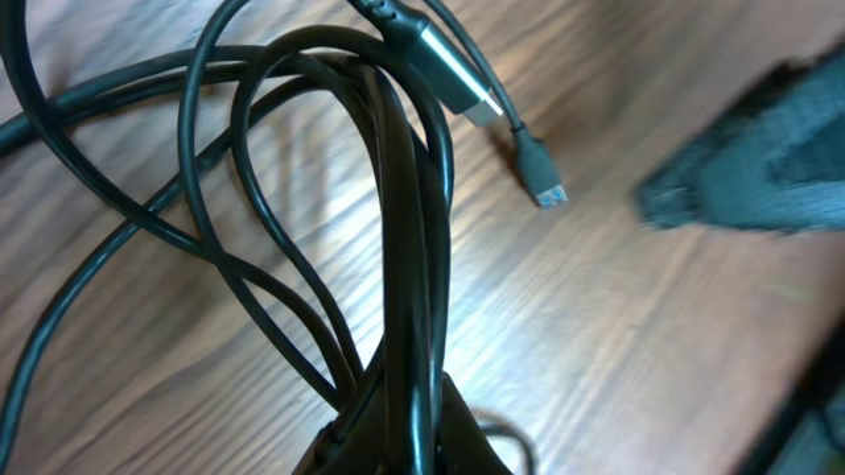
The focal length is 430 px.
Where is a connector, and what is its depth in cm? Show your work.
Location: (535, 165)
Opposite edges: (518, 128), (552, 206)
Size in the image = sqrt((552 - 518)**2 + (206 - 128)**2) = 85 px
True size ~ 4.1 cm
Distance from the camera = focal length * true size / size in the image = 430 * 4.1 / 85 = 20.7 cm
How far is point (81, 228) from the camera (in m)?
0.133
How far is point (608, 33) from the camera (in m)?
0.207
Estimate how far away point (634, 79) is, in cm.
21.9
